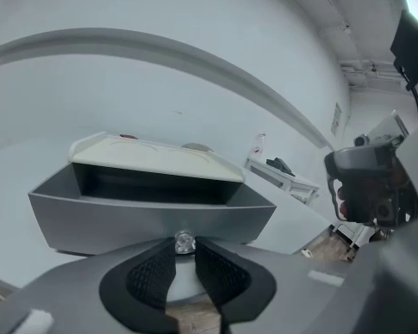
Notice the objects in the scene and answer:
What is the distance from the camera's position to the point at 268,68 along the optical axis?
3.124ft

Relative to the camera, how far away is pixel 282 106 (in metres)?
1.281

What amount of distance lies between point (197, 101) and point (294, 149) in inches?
53.87

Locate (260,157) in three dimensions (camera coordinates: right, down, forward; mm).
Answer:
(540, -106, 1345)

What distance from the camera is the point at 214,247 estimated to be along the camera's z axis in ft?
0.282

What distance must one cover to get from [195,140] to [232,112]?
409 mm

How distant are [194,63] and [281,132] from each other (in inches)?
44.33

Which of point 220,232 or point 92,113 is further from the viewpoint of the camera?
point 92,113

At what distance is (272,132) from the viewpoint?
1.350m

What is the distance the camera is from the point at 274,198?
1.228 feet

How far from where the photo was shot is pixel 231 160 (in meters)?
1.277

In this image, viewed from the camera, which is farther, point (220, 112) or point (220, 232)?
point (220, 112)

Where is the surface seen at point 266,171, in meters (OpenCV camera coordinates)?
(0.526, 0.038, 1.163)

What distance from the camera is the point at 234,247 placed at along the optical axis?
0.085 metres

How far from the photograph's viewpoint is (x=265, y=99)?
1.182 metres

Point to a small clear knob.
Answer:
[183,239]

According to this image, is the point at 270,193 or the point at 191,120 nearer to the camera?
the point at 270,193

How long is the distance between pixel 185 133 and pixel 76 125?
832 millimetres
